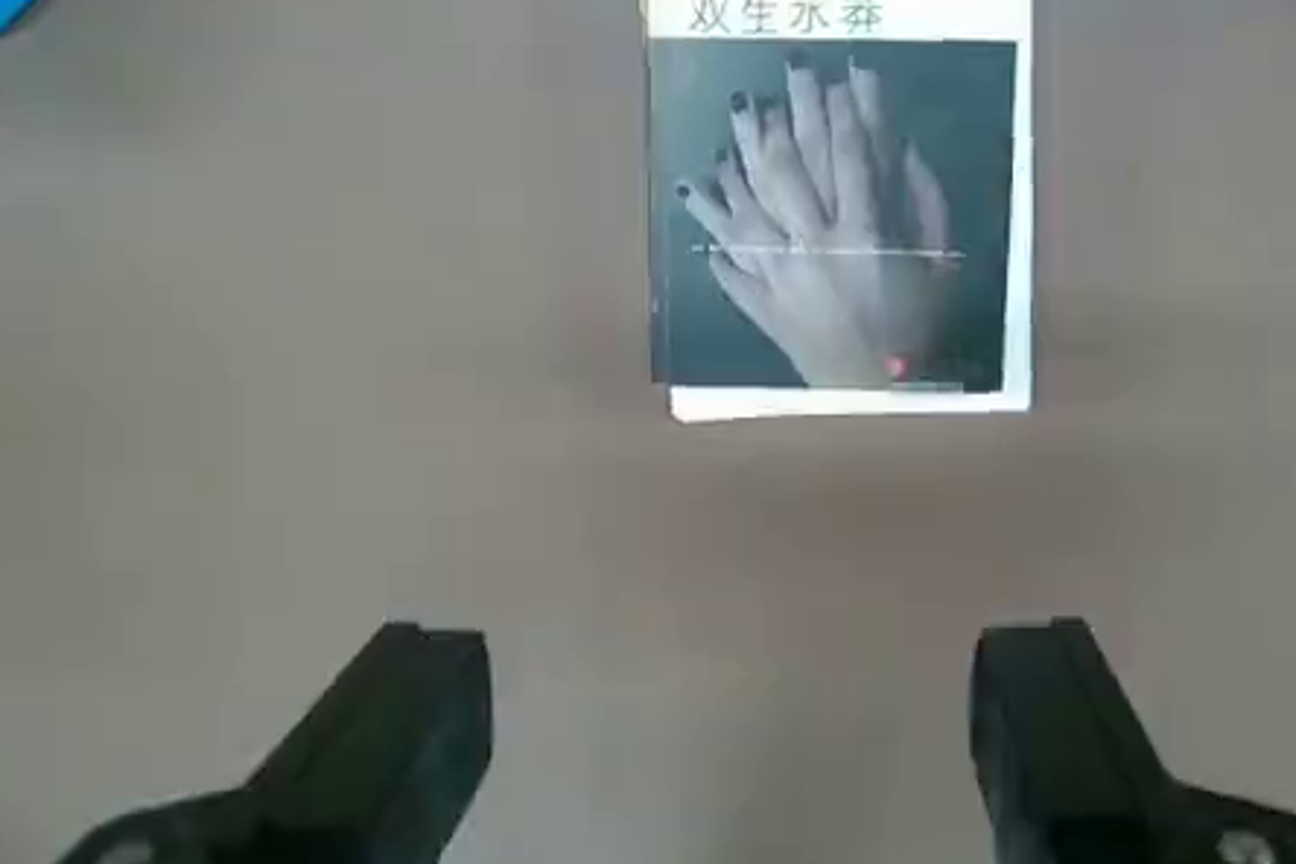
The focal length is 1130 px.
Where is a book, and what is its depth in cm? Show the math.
Position in the image: (839, 36)
Edge pixels: (648, 160), (1030, 150)
Span in pixels = √((1030 − 648)² + (160 − 150)²) = 382 px
Real span ≈ 17.4 cm
Distance = focal length × real span / span in pixels = 1130 × 17.4 / 382 = 51.5 cm
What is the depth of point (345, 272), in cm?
57.8
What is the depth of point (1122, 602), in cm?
59.9
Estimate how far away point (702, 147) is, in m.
0.518
